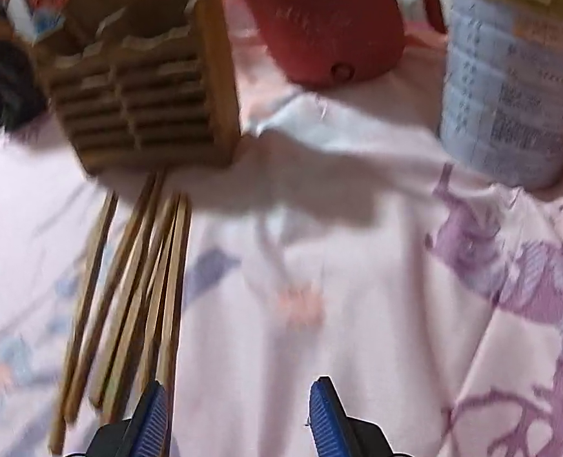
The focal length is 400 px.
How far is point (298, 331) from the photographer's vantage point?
0.21m

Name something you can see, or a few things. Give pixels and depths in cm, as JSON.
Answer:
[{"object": "wooden holder", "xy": [148, 96], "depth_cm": 27.4}, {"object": "chopsticks", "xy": [135, 303], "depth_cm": 22.6}]

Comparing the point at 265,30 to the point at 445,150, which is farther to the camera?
the point at 265,30

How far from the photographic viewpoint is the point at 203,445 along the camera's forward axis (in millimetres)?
165

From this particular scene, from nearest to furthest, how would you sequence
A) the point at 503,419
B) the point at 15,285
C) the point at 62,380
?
the point at 503,419
the point at 62,380
the point at 15,285

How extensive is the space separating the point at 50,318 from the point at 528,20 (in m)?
0.37

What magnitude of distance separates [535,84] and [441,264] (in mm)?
151

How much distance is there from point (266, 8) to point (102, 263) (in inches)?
10.89

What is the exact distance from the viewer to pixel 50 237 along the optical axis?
0.28 meters

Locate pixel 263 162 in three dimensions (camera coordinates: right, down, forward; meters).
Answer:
(-0.014, -0.053, 0.315)

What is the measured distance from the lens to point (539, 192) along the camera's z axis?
27.7cm

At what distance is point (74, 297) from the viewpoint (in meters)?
0.23

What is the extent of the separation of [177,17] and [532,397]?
1.139 ft

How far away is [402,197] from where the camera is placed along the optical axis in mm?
278

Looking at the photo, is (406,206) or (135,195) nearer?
(406,206)

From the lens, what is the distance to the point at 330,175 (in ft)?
0.98

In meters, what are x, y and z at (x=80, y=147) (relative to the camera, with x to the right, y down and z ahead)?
(-0.174, -0.077, 0.314)

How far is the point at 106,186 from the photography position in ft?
1.05
